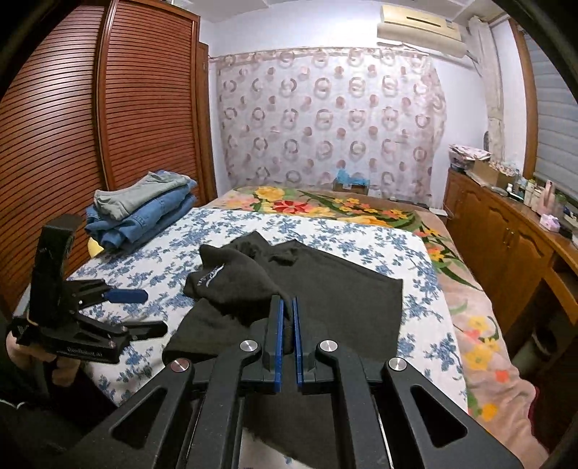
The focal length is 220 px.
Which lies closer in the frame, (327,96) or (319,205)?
(319,205)

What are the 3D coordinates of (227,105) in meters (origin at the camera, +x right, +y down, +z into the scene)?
(-0.551, -1.302, 1.796)

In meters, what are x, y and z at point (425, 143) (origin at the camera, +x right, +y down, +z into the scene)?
(1.248, -0.928, 1.647)

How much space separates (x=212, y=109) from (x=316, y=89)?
0.981 m

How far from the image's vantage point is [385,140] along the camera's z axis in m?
1.731

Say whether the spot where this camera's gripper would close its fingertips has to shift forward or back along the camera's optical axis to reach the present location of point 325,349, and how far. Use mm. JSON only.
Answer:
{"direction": "back", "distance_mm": 56}

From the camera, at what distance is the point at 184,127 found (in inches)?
45.52

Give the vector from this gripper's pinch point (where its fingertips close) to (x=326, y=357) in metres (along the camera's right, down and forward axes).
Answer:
(0.012, 0.001, -0.059)

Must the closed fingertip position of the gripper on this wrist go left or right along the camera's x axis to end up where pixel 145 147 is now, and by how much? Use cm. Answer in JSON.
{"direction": "left", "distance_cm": 68.0}

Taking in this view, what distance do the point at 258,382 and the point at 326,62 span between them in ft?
7.139

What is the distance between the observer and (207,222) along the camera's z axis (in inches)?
14.72

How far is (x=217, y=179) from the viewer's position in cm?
216.6

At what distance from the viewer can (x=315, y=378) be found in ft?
0.208

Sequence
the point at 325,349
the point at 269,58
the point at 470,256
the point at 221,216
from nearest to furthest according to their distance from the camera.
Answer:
the point at 325,349, the point at 221,216, the point at 470,256, the point at 269,58

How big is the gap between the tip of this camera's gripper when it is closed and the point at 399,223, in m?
1.072

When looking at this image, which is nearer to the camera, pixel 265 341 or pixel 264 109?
pixel 265 341

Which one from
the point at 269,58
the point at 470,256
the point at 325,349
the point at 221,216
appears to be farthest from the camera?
the point at 269,58

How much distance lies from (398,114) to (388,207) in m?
1.048

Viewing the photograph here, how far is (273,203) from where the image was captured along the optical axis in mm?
1253

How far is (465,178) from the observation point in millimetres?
1213

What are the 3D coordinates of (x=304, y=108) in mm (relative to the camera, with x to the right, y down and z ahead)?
(150, -1196, 1730)

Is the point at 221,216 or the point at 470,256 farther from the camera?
the point at 470,256

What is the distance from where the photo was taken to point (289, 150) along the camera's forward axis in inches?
76.54

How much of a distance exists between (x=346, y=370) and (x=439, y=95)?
7.688ft

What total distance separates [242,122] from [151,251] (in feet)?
6.423

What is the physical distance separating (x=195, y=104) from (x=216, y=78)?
818 mm

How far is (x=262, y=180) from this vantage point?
2.112 m
